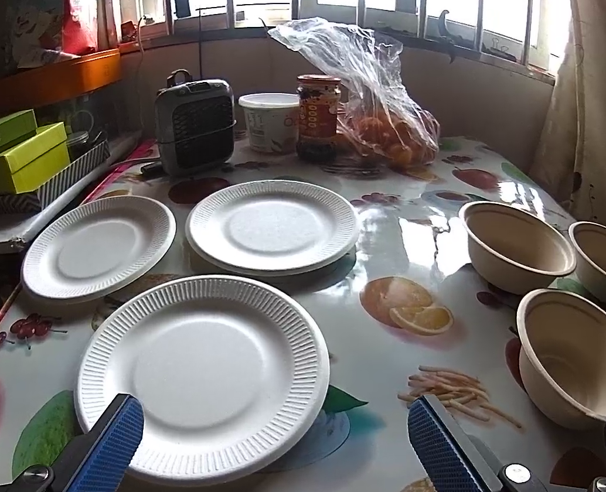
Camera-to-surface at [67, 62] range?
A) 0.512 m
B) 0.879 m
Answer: A)
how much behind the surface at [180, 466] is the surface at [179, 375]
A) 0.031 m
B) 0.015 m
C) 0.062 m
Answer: C)
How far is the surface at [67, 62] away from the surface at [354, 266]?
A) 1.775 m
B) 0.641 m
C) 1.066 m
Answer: B)
